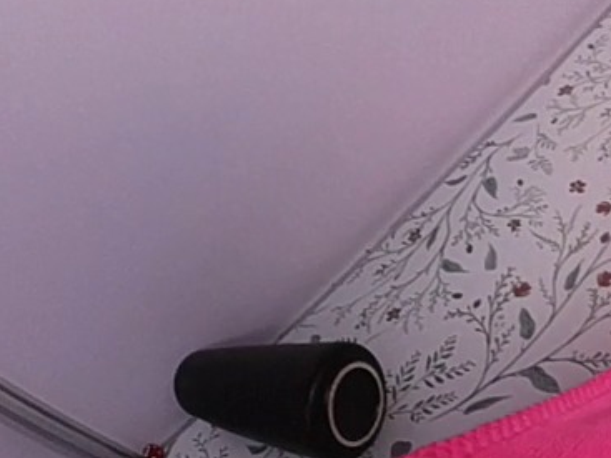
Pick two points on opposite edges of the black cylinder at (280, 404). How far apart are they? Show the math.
Actual size ≈ 8.4 cm
Endpoints: (278, 344), (282, 446)
Apparent size = √((282 - 278)² + (446 - 344)²) = 102 px
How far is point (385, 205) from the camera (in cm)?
61.0
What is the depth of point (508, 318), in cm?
45.0
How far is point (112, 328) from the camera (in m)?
0.546
